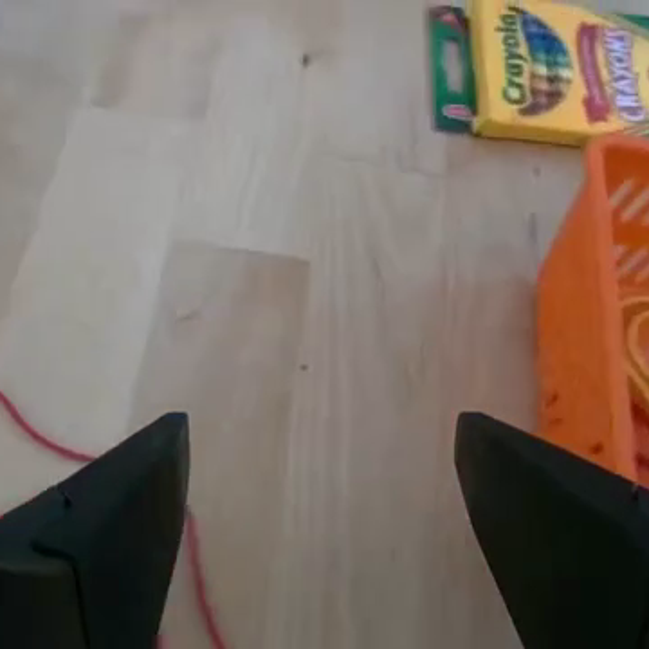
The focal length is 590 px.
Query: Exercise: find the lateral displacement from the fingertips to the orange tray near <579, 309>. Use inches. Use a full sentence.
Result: Taken left-right from the claw, the orange tray near <579, 309> is located 2.9 in right.
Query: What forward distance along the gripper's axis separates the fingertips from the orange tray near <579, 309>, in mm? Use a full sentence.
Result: Looking down the gripper's axis, the fingertips are behind the orange tray near <579, 309> by 51 mm.
